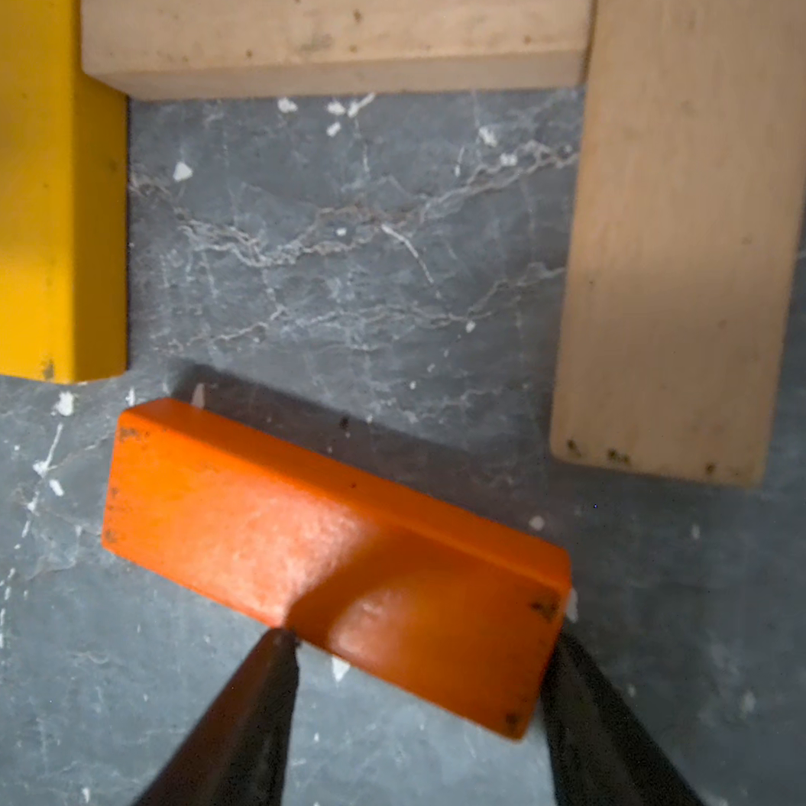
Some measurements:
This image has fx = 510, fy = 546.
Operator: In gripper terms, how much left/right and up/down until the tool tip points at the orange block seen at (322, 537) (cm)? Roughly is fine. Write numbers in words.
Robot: left: two centimetres and up: two centimetres
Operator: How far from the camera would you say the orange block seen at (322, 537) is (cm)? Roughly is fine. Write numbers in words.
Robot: nine centimetres
